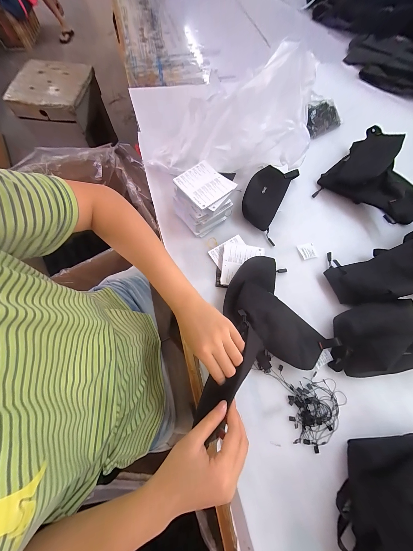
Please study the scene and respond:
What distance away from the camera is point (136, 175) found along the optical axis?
855 mm

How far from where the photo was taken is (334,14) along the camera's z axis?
845 mm

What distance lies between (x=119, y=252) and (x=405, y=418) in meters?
0.57

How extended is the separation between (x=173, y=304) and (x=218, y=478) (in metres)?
0.20

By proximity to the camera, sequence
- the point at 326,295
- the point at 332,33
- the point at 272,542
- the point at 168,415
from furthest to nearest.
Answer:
the point at 332,33, the point at 326,295, the point at 168,415, the point at 272,542

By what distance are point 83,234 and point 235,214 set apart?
972 mm

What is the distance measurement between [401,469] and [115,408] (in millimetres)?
424

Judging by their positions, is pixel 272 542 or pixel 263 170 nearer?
pixel 272 542

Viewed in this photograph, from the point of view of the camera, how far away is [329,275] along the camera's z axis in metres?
0.45

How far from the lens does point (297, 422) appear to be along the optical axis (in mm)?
356

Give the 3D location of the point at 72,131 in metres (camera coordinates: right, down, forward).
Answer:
(-0.816, -0.879, 1.212)

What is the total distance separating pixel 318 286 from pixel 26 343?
51.0 cm

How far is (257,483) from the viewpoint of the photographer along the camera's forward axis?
31.3 centimetres

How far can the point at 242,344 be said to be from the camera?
281 millimetres

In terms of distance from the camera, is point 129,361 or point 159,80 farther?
point 159,80

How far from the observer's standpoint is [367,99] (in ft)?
2.28

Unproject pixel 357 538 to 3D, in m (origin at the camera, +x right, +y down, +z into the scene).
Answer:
(0.218, 0.380, 0.287)

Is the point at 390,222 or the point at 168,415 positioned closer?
the point at 168,415

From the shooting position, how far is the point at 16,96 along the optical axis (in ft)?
3.64

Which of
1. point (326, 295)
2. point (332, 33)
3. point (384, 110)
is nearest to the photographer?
point (326, 295)

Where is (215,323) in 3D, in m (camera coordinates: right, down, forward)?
(0.013, 0.069, 0.283)

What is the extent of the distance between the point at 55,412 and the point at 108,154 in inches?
33.62

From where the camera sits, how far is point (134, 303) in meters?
0.47
